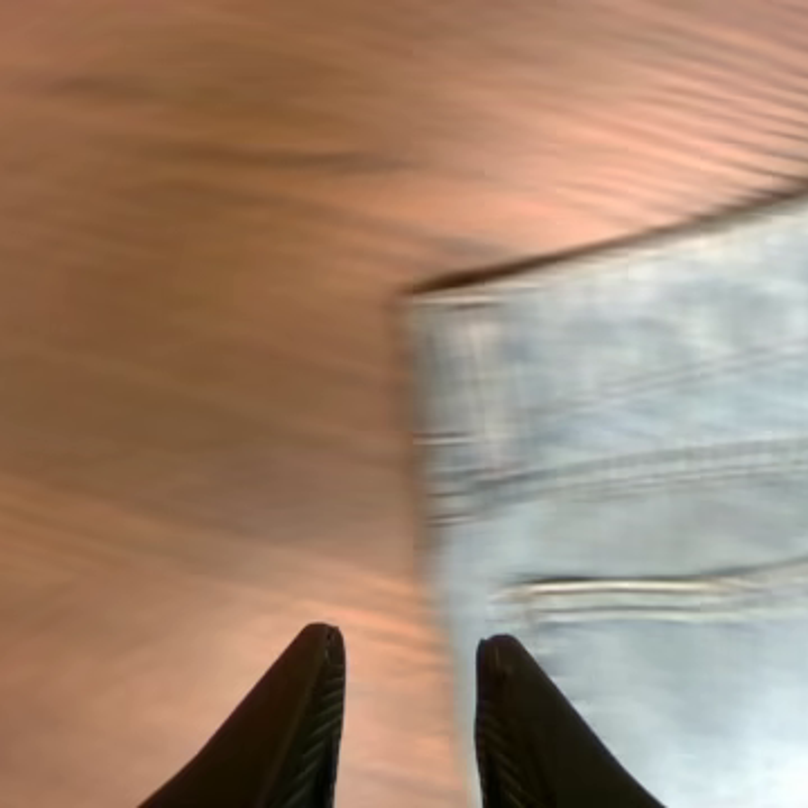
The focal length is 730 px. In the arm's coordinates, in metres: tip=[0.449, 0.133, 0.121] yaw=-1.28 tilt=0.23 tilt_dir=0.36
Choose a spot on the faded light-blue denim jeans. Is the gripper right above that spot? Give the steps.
Faded light-blue denim jeans: at (779, 411)
Spot straight below the gripper: (419, 425)
Error right in the image ≈ 0.107 m
Error up in the image ≈ 0.006 m
Image right, in the arm's axes = (cos(yaw), sin(yaw)) = (cos(-1.28), sin(-1.28)) = (0.287, -0.958)
Image up, in the arm's axes = (-sin(yaw), cos(yaw)) = (0.958, 0.287)
Move = error right · image right + error up · image up = 0.107 · (0.287, -0.958) + 0.006 · (0.958, 0.287) = (0.036, -0.101) m
Goal = tip + move = (0.449, 0.133) + (0.036, -0.101) = (0.485, 0.032) m
Distance to move = √(0.036² + (-0.101)²) = 0.107 m
Lined up (within 0.02 m)? 0.107 ≥ 0.02, so no
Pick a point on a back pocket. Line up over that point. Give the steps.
Back pocket: at (775, 685)
Spot straight below the gripper: (419, 425)
Error right in the image ≈ 0.118 m
Error up in the image ≈ -0.087 m
Image right, in the arm's axes = (cos(yaw), sin(yaw)) = (cos(-1.28), sin(-1.28)) = (0.287, -0.958)
Image up, in the arm's axes = (-sin(yaw), cos(yaw)) = (0.958, 0.287)
Move = error right · image right + error up · image up = 0.118 · (0.287, -0.958) + (-0.087) · (0.958, 0.287) = (-0.049, -0.138) m
Goal = tip + move = (0.449, 0.133) + (-0.049, -0.138) = (0.400, -0.005) m
Distance to move = √((-0.049)² + (-0.138)²) = 0.146 m
Lined up already (within 0.02 m)? 0.146 ≥ 0.02, so no
